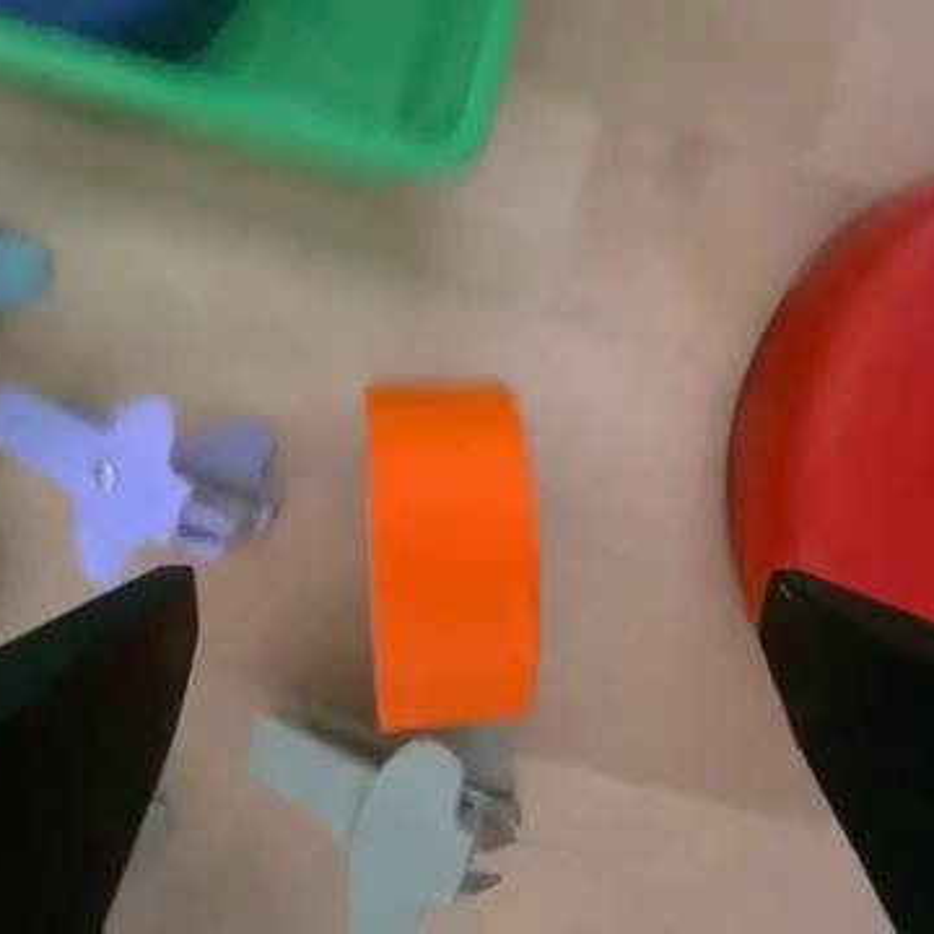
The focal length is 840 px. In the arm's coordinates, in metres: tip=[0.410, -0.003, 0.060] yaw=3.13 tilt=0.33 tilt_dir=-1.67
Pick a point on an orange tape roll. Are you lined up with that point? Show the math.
Orange tape roll: pixel (452, 491)
Where the gripper would land: (479, 588)
Gap right in the image ≈ -0.004 m
Gap up in the image ≈ 0.015 m
Image right, in the arm's axes = (cos(yaw), sin(yaw)) = (cos(3.13), sin(3.13)) = (-1.000, 0.012)
Image up, in the arm's axes = (-sin(yaw), cos(yaw)) = (-0.012, -1.000)
Move = gap right · image right + gap up · image up = -0.004 · (-1.000, 0.012) + 0.015 · (-0.012, -1.000) = (0.004, -0.015) m
Goal = tip + move = (0.410, -0.003) + (0.004, -0.015) = (0.414, -0.018) m
Length of the move = √(0.004² + (-0.015)²) = 0.016 m
Lined up (within 0.02 m)? 0.016 < 0.02, so yes
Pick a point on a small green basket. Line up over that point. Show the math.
Small green basket: pixel (348, 86)
Where the gripper would land: (479, 588)
Gap right in the image ≈ -0.022 m
Gap up in the image ≈ 0.098 m
Image right, in the arm's axes = (cos(yaw), sin(yaw)) = (cos(3.13), sin(3.13)) = (-1.000, 0.012)
Image up, in the arm's axes = (-sin(yaw), cos(yaw)) = (-0.012, -1.000)
Move = gap right · image right + gap up · image up = -0.022 · (-1.000, 0.012) + 0.098 · (-0.012, -1.000) = (0.021, -0.098) m
Goal = tip + move = (0.410, -0.003) + (0.021, -0.098) = (0.431, -0.101) m
Length of the move = √(0.021² + (-0.098)²) = 0.100 m
Lined up already (within 0.02 m)? 0.100 ≥ 0.02, so no
